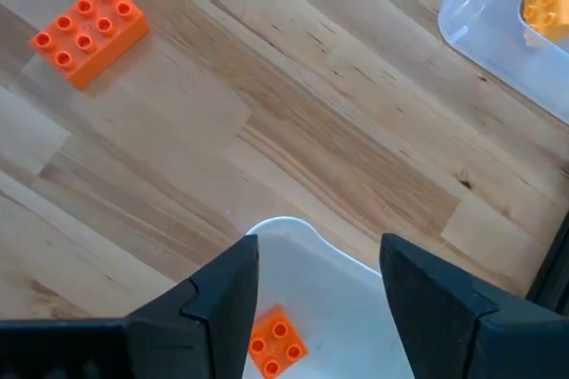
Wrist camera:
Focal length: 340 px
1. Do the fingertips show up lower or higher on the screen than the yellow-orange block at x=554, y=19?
Lower.
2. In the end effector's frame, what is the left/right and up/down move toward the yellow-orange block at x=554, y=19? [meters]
0.188 m to the right, then 0.088 m up.
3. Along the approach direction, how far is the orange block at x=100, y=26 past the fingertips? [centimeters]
13.8 cm.
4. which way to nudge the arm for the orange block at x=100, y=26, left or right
Left.
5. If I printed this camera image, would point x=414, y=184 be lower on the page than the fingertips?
No.
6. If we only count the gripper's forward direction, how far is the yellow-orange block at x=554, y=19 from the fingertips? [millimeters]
189 mm.
